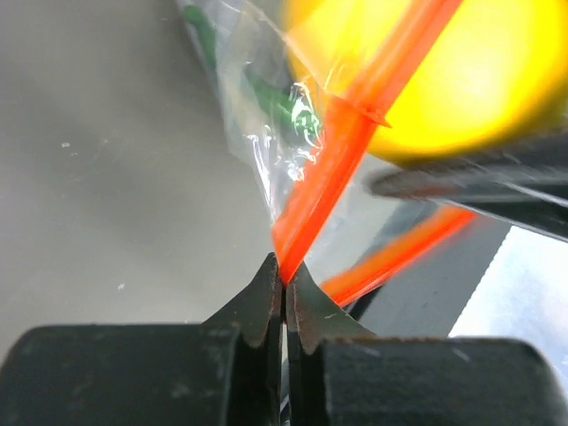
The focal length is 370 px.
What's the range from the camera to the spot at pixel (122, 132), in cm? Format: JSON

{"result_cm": 22.8}

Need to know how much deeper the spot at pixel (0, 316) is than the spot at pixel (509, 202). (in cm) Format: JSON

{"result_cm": 8.4}

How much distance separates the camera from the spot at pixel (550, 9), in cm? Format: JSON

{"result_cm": 9.9}

